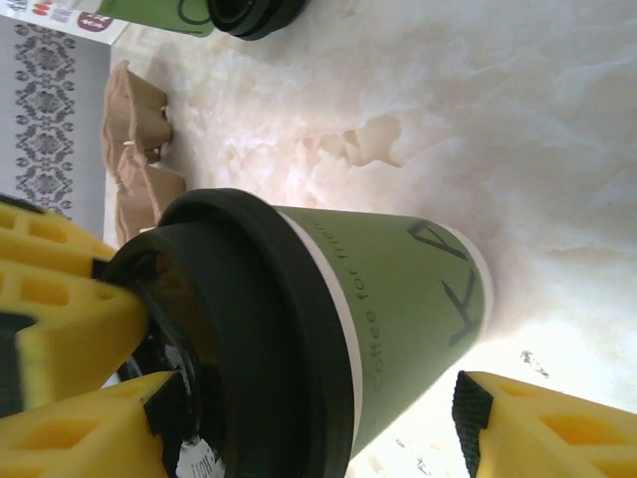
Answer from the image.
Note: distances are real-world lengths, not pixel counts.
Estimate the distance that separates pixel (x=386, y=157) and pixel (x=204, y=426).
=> 16 centimetres.
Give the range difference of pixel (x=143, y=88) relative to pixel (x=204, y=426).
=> 30 centimetres.
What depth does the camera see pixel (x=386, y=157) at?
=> 20 centimetres.
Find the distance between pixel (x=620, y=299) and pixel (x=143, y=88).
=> 41 centimetres.
